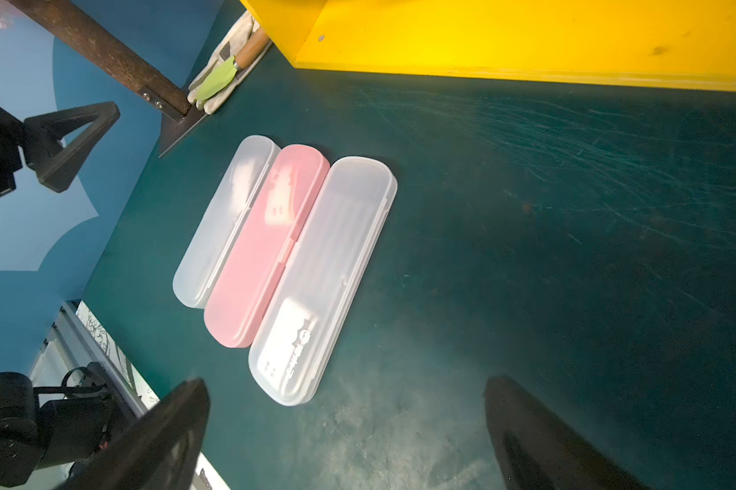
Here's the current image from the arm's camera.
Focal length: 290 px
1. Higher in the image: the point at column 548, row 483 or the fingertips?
In the image, the fingertips appear higher than the point at column 548, row 483.
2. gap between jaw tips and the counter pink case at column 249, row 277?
The gap is 25 centimeters.
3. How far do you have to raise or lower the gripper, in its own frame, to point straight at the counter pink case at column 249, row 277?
Move 10 centimeters down.
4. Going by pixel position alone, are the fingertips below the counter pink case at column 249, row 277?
Yes.
